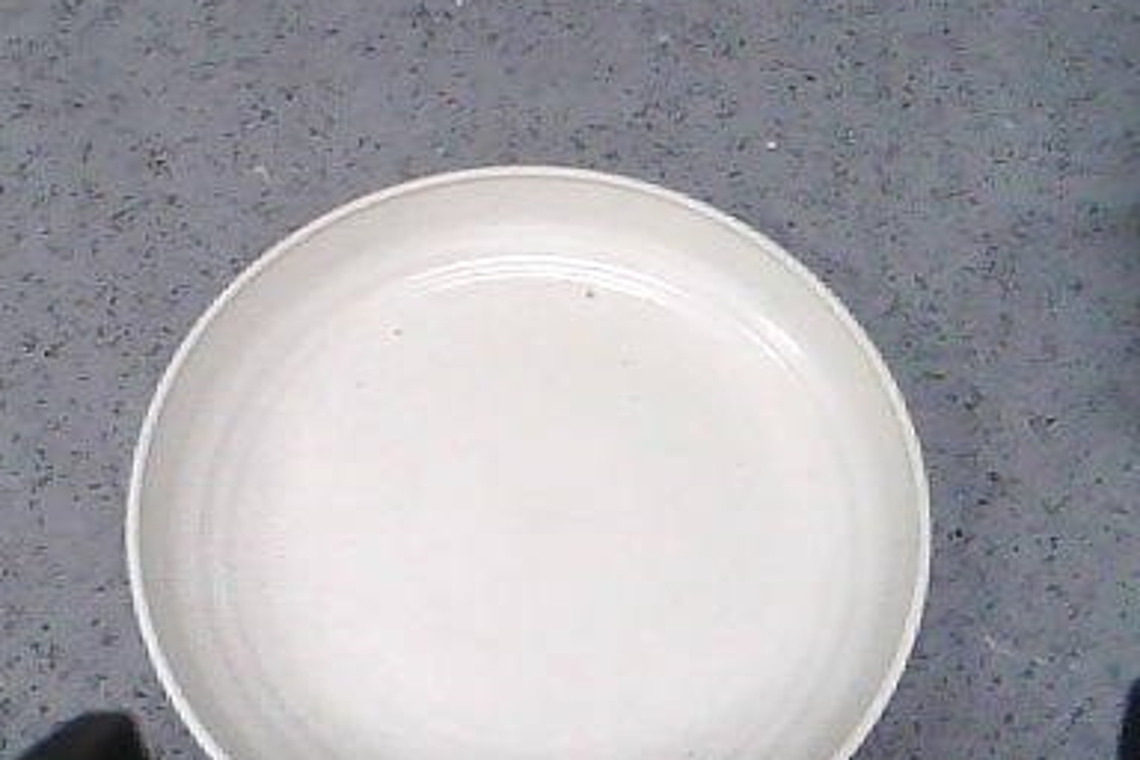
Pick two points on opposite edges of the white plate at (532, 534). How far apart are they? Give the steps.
Physical size: about 19.1 cm
Edge pixels: (129, 534), (927, 534)
Apparent size = 927 - 129 = 798 px
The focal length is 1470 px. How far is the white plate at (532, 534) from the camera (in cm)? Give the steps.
Depth = focal length * physical size / apparent size = 1470 * 19.1 / 798 = 35.2 cm
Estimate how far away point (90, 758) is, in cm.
10.6
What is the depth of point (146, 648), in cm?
36.1
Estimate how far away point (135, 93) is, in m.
0.44
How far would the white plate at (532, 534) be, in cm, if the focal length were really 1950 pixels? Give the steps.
Depth = focal length * physical size / apparent size = 1950 * 19.1 / 798 = 46.7 cm
